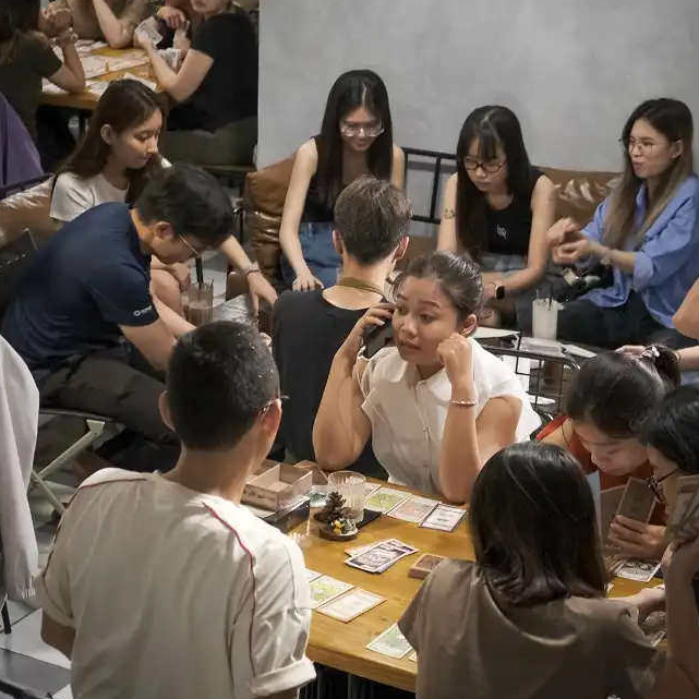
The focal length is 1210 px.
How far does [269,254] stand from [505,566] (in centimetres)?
349

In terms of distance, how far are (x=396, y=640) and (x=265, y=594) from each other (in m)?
0.51

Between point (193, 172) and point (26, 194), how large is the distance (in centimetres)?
120

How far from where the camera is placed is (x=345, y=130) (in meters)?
4.95

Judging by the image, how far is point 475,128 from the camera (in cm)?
478

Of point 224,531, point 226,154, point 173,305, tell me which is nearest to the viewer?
point 224,531

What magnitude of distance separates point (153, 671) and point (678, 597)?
2.93 ft

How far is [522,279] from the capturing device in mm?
4823

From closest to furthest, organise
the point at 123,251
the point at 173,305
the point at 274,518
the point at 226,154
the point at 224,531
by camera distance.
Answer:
the point at 224,531 → the point at 274,518 → the point at 123,251 → the point at 173,305 → the point at 226,154

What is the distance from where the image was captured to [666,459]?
2225 mm

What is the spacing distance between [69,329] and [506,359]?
1.44 m

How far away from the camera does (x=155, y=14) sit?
748cm

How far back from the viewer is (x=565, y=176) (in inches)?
201

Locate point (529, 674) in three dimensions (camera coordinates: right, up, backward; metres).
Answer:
(0.28, -0.50, -1.87)

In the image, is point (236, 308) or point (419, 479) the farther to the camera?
point (236, 308)

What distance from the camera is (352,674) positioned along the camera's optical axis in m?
2.29

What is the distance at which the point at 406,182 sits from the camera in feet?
18.1

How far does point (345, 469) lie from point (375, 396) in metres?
0.25

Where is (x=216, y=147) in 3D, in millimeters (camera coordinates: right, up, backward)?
(-711, 1078, -6470)

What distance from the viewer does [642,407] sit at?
255cm

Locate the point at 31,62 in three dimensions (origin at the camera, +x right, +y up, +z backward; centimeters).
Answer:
(-162, 146, -616)

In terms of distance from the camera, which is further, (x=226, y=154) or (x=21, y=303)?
(x=226, y=154)

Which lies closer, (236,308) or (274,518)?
(274,518)
